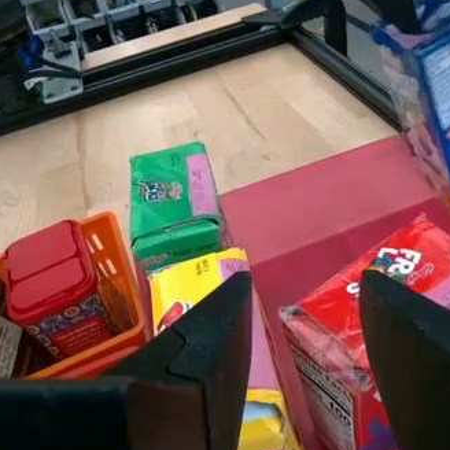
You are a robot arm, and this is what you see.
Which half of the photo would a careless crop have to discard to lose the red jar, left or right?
left
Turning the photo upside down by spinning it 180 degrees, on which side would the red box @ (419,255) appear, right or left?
left
